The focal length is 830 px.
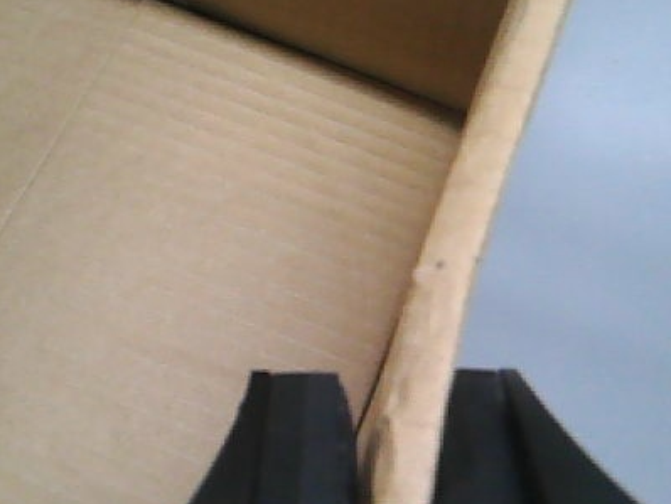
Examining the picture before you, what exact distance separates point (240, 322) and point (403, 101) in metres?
0.11

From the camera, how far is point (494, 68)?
0.370ft

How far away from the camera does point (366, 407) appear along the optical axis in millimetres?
275

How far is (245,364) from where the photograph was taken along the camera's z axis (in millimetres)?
290

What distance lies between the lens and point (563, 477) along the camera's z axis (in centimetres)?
8.4

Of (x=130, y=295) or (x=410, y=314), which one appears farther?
(x=130, y=295)

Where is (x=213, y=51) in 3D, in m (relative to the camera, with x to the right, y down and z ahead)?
(-0.049, -0.081, 0.333)

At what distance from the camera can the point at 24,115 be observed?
32.4 centimetres

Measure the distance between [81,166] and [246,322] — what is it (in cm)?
8.8

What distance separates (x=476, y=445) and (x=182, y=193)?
0.23 meters

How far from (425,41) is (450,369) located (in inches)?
8.40

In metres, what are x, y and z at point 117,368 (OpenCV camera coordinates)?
(-0.074, 0.039, 0.291)

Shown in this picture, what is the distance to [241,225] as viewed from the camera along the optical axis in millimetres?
307

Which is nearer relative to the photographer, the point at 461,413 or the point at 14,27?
the point at 461,413

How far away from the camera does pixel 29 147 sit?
320 millimetres

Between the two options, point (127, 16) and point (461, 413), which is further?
point (127, 16)

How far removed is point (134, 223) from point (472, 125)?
8.64 inches

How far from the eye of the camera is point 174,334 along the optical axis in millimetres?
294

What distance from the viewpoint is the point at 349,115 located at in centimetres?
32.5

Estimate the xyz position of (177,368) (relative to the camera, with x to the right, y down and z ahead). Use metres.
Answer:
(-0.054, 0.040, 0.290)

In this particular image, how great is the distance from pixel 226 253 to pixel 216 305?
0.064 ft
